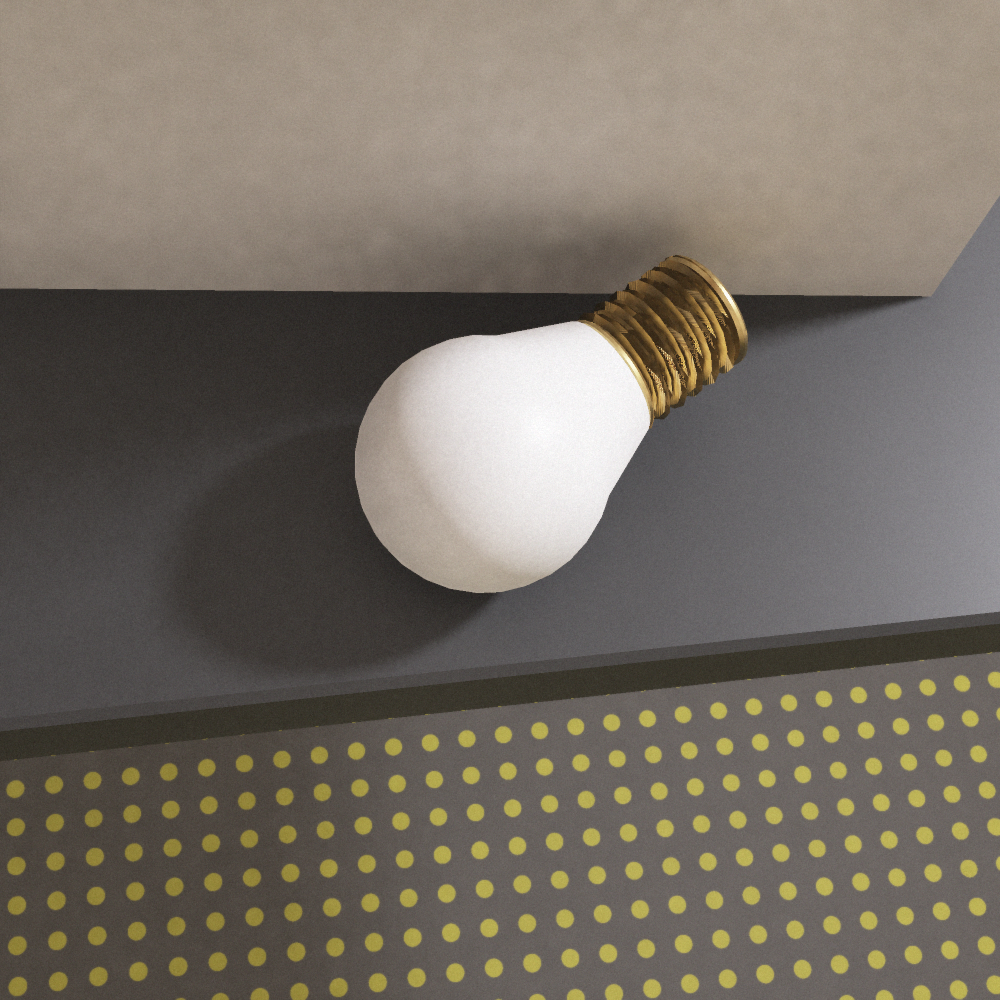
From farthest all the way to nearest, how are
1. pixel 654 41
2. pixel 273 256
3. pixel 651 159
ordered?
1. pixel 273 256
2. pixel 651 159
3. pixel 654 41

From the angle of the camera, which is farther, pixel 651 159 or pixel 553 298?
pixel 553 298

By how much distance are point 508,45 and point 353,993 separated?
95.9 cm

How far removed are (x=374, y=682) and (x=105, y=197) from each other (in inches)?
4.16

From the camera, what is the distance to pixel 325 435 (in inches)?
12.17

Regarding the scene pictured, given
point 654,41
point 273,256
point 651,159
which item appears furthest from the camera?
point 273,256

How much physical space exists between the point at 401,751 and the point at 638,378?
2.988ft

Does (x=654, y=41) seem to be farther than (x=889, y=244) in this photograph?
No

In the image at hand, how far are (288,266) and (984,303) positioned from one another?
0.15 metres

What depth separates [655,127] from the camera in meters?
0.27

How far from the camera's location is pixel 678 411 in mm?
316

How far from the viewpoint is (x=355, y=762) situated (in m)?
1.15

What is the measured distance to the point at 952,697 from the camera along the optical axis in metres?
1.20

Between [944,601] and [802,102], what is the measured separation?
0.11 metres

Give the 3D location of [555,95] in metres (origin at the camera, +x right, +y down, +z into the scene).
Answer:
(0.009, -0.069, 0.258)

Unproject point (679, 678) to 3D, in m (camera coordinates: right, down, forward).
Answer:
(0.038, 0.037, 0.316)

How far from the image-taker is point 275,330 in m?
0.32

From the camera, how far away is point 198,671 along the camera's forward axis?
11.42 inches

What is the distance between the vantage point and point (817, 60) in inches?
9.87

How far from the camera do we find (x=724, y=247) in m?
0.31

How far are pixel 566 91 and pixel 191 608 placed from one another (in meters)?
0.12

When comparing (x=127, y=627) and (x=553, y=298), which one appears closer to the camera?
(x=127, y=627)

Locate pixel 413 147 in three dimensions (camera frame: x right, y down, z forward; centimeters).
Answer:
(-1.6, -6.4, 27.2)
